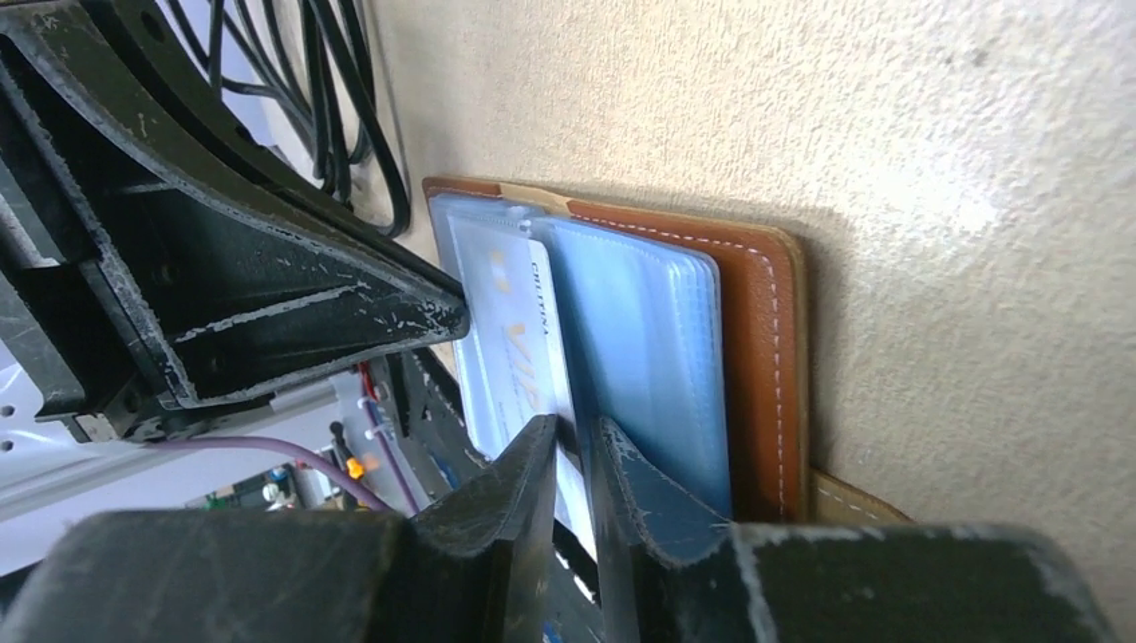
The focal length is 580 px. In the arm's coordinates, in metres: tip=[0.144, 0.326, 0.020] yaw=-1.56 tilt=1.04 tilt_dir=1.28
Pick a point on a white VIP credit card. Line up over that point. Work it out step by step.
White VIP credit card: at (515, 369)
Going straight down, the gripper lands at: (571, 432)
Gap right in the image ≈ -0.028 m
Gap up in the image ≈ 0.003 m
Image right, in the arm's axes = (cos(yaw), sin(yaw)) = (cos(-1.56), sin(-1.56)) = (0.011, -1.000)
Image up, in the arm's axes = (-sin(yaw), cos(yaw)) = (1.000, 0.011)
Move = gap right * image right + gap up * image up = -0.028 * (0.011, -1.000) + 0.003 * (1.000, 0.011) = (0.003, 0.028) m
Target = tip + move = (0.144, 0.326) + (0.003, 0.028) = (0.147, 0.354) m
Length of the move = sqrt(0.003^2 + 0.028^2) = 0.028 m
Lined up before the move (within 0.02 m)? 0.028 >= 0.02, so no
